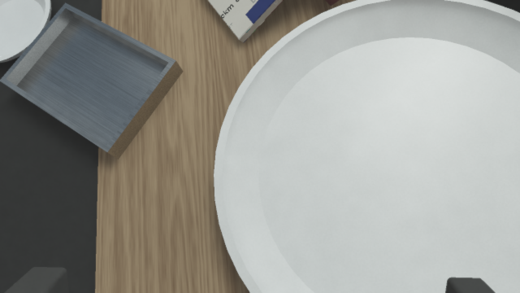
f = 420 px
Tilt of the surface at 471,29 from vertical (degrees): 59
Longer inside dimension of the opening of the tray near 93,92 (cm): 8.6
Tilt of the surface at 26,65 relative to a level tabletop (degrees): 89
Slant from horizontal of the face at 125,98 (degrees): 0
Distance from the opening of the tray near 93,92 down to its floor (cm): 0.9
